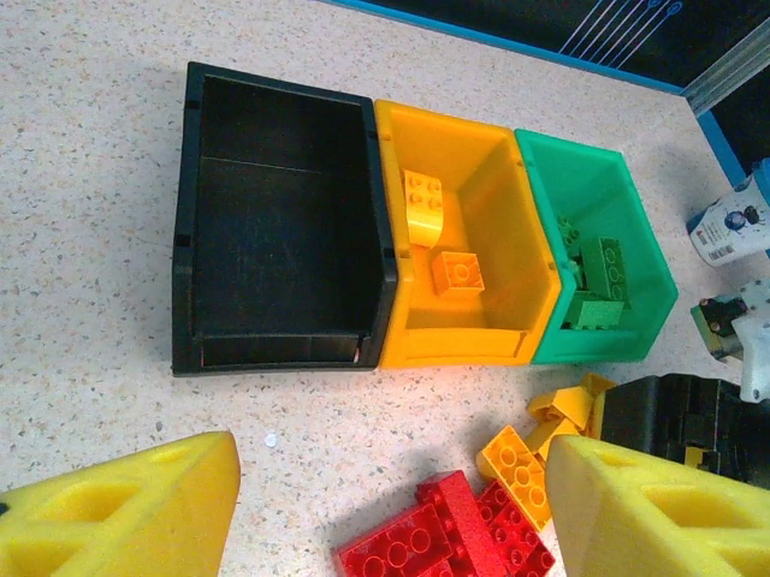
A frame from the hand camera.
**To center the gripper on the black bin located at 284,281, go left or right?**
left

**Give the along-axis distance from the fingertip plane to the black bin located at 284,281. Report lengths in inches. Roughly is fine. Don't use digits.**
nine inches

